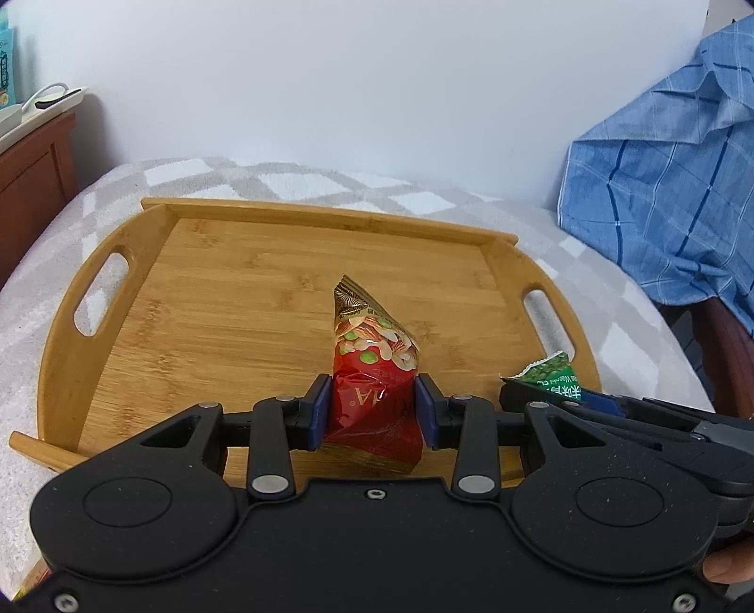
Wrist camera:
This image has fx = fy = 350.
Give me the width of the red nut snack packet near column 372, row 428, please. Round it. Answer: 0.03 m.
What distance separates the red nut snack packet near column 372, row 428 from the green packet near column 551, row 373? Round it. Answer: 0.12 m.
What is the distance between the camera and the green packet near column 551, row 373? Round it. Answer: 0.19 m.
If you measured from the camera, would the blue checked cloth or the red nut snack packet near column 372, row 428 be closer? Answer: The red nut snack packet.
